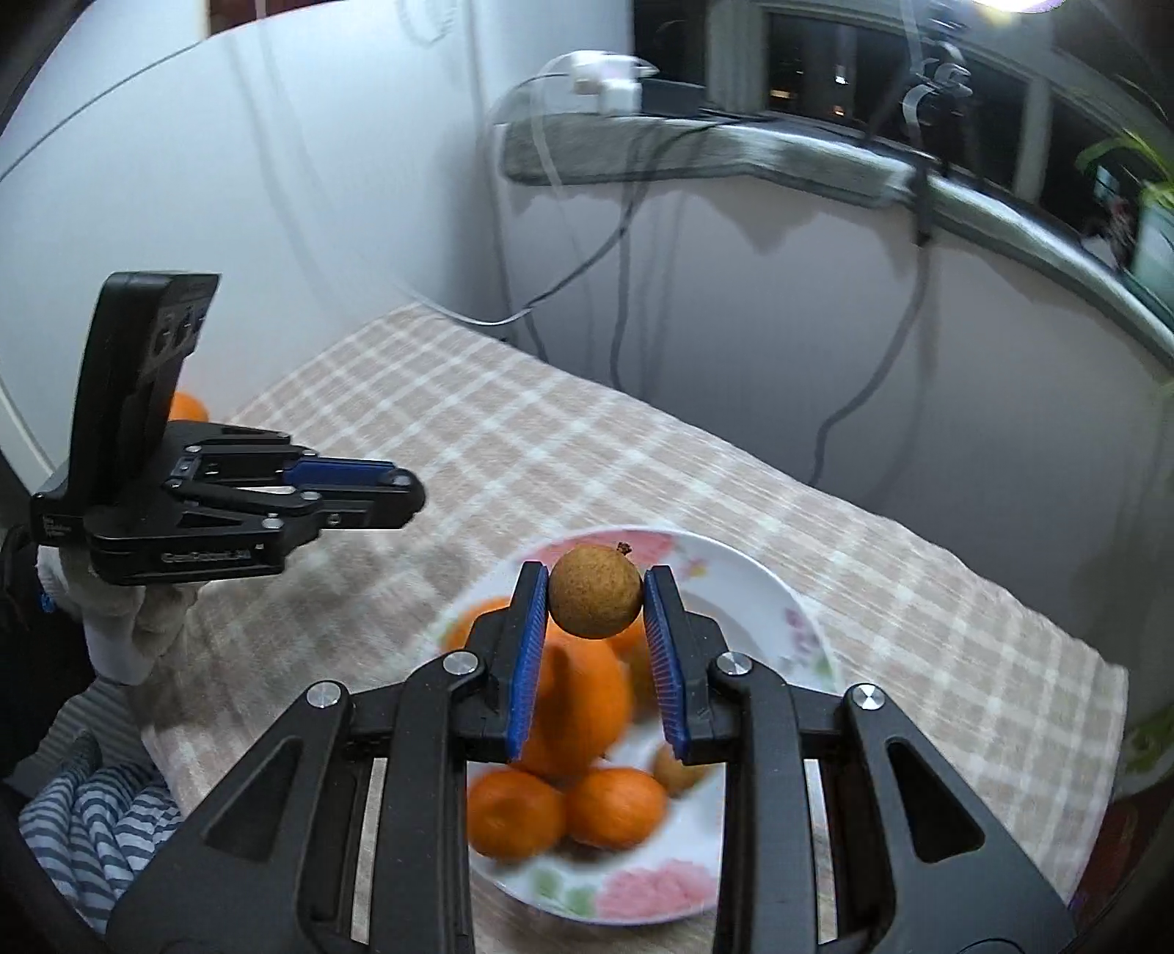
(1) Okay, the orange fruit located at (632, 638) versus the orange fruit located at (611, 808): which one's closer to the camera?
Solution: orange fruit located at (611, 808)
